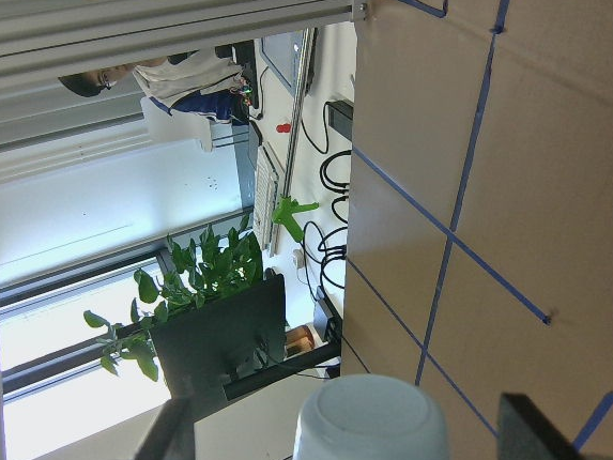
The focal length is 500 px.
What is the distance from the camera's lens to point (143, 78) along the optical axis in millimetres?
1615

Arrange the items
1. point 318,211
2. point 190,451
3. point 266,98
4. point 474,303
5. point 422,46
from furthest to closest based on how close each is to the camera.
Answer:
point 266,98 → point 318,211 → point 474,303 → point 422,46 → point 190,451

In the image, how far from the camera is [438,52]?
1.775ft

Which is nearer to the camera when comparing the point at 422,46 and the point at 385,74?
the point at 422,46

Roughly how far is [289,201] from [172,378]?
19.75 inches

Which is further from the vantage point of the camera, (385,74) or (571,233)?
(385,74)

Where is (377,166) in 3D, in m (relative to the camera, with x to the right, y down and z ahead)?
(0.104, -0.094, 0.733)

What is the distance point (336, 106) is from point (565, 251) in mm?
533

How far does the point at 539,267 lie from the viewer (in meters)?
0.51

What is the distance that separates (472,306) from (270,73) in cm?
78.0

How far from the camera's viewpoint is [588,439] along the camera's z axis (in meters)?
0.52

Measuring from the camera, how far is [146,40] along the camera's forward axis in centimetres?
51.8

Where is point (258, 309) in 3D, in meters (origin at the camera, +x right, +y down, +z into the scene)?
(-0.113, 0.187, 1.166)

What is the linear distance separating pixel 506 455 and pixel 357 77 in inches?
24.76

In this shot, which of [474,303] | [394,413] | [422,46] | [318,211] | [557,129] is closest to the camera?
[394,413]

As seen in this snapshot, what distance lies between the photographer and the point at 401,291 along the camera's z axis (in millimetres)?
787

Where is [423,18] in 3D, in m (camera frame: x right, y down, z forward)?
(0.128, -0.232, 0.545)

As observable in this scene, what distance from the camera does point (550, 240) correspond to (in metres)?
0.48

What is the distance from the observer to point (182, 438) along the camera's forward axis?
13.3 centimetres

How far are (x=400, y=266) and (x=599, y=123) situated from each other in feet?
1.33

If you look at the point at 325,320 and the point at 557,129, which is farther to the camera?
the point at 325,320

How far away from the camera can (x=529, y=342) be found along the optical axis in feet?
1.83

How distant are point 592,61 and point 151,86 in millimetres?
1466
